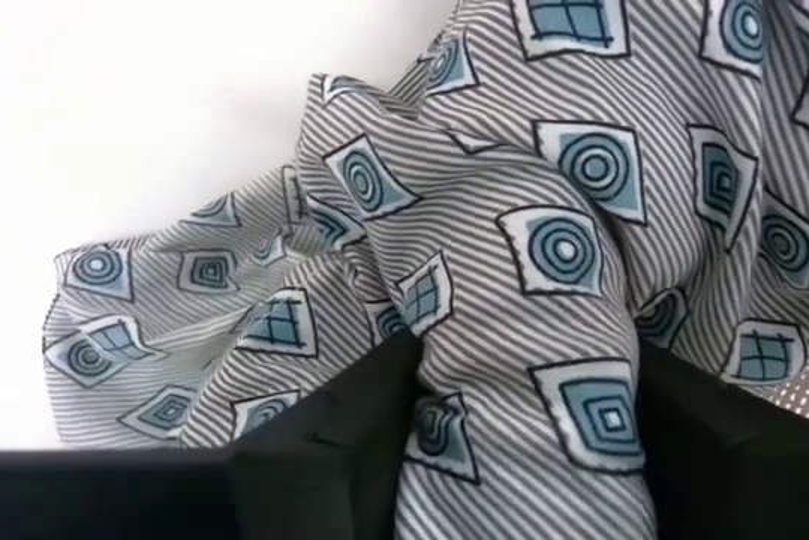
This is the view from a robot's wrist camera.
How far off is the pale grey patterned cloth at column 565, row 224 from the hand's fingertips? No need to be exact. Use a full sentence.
The pale grey patterned cloth at column 565, row 224 is located 4 cm from the end effector's fingertips.

